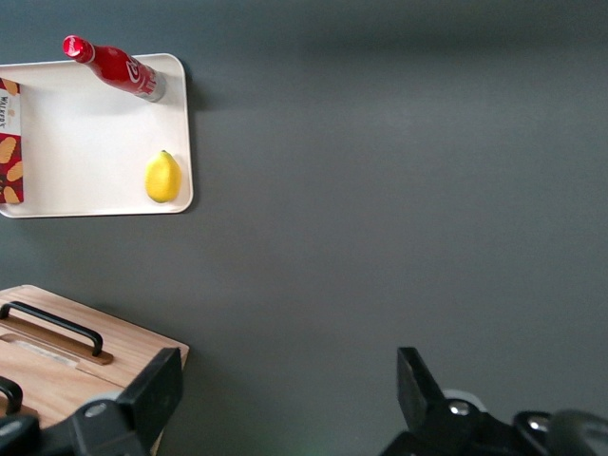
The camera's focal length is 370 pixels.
Question: Suppose the camera sits at the origin with axes x right, y down, z forward. Where, in m, is the bottle?
Answer: [-0.261, -0.223, 0.501]

